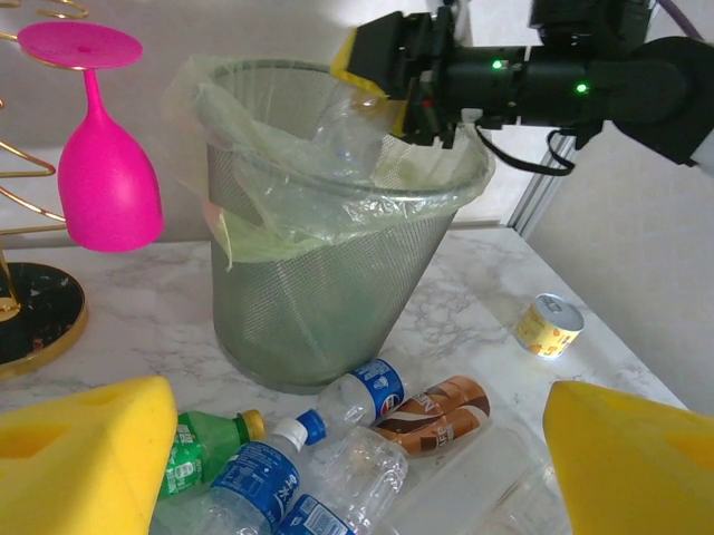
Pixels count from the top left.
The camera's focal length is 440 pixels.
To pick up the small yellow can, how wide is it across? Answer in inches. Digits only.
2.8
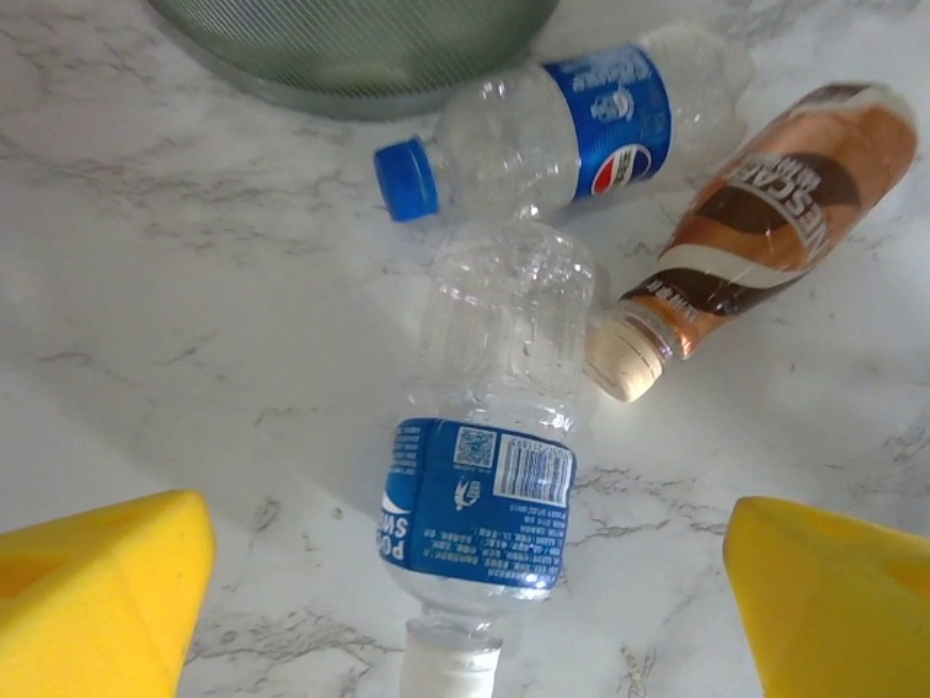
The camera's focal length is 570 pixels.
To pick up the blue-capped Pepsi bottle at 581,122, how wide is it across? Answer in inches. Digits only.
2.1
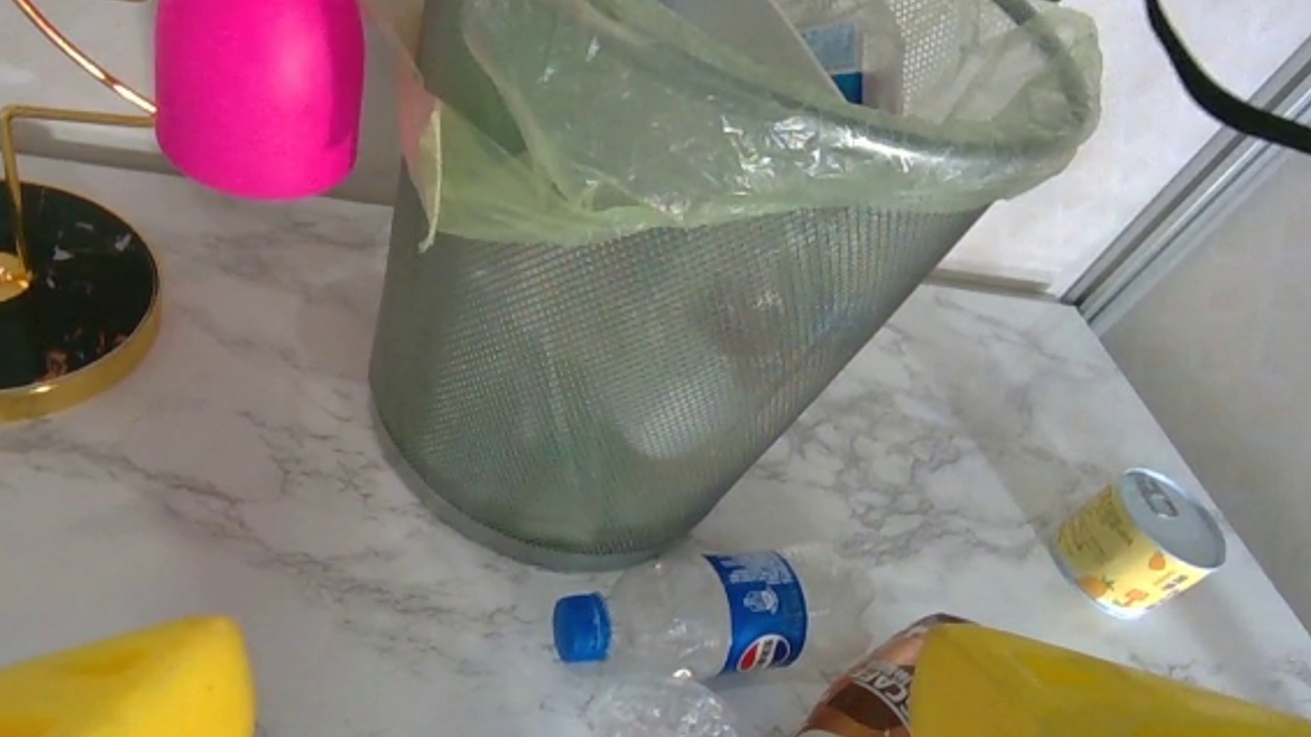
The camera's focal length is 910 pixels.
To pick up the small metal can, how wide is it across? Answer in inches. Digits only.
3.7
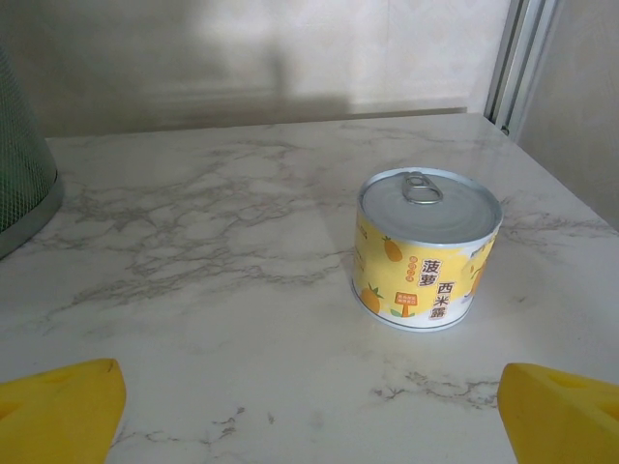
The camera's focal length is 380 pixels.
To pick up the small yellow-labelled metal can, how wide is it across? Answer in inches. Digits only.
2.7
